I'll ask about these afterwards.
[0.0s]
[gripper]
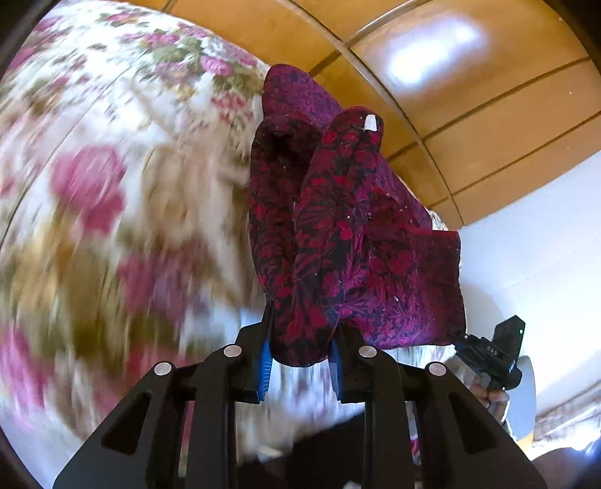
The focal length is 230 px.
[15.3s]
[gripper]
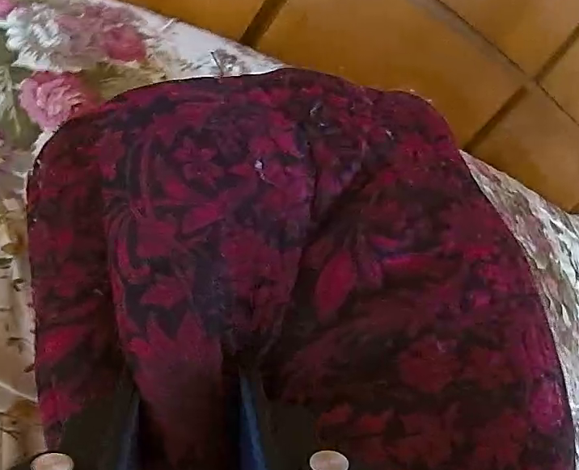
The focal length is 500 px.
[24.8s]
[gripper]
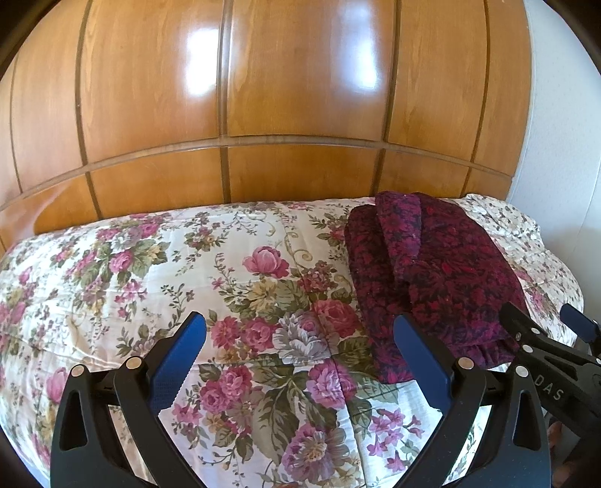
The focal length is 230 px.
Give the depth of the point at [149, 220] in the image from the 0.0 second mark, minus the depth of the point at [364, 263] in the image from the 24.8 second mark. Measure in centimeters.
-12.0 cm
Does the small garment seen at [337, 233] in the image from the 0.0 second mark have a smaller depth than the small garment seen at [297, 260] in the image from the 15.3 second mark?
Yes
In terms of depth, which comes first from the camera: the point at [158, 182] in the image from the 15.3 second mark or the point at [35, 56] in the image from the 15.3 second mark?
The point at [158, 182] in the image from the 15.3 second mark
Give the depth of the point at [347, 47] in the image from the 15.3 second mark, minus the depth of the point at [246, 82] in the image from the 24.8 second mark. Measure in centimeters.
17.1 cm
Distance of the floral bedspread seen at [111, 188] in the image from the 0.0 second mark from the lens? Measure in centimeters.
10.7 cm
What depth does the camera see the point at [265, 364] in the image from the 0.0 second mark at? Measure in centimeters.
8.0 cm
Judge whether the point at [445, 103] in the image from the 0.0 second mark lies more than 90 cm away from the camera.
No
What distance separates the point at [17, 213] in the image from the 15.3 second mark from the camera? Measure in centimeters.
21.3 cm
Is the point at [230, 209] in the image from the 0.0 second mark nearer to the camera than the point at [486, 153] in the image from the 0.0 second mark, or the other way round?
The point at [230, 209] in the image from the 0.0 second mark
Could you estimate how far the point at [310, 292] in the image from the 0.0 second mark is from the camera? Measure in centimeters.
10.1 cm
